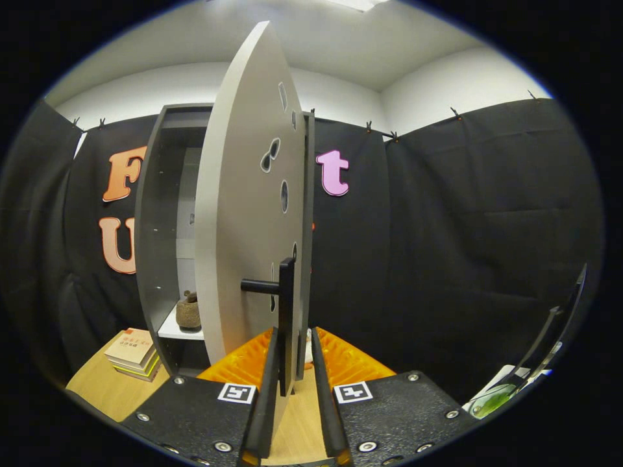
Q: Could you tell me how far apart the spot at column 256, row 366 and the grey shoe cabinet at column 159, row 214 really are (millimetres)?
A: about 492 mm
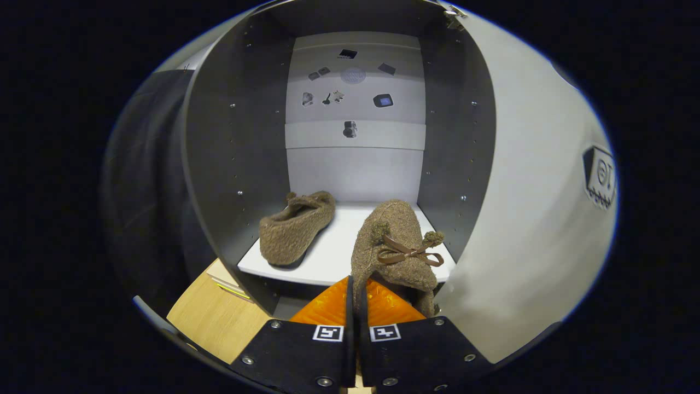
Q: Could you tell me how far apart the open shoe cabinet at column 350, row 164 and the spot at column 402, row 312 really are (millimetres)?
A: about 392 mm
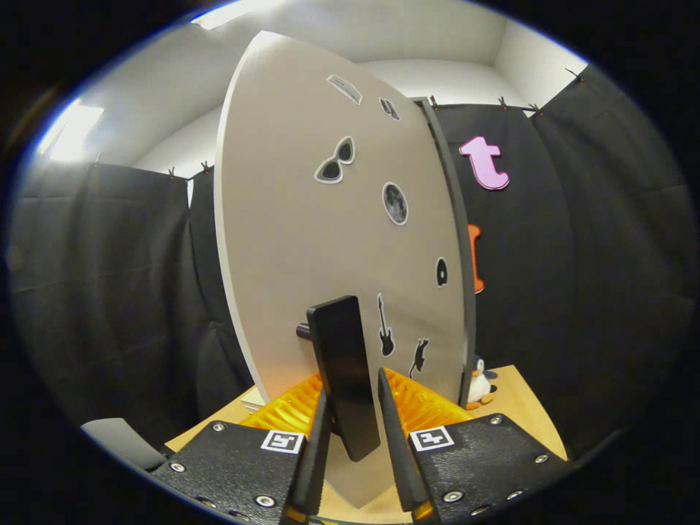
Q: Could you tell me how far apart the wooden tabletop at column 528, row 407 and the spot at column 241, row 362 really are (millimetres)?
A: about 1200 mm
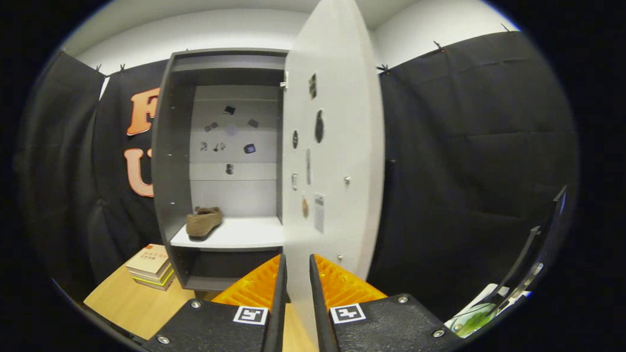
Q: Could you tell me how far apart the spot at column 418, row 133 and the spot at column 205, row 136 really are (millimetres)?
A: about 984 mm
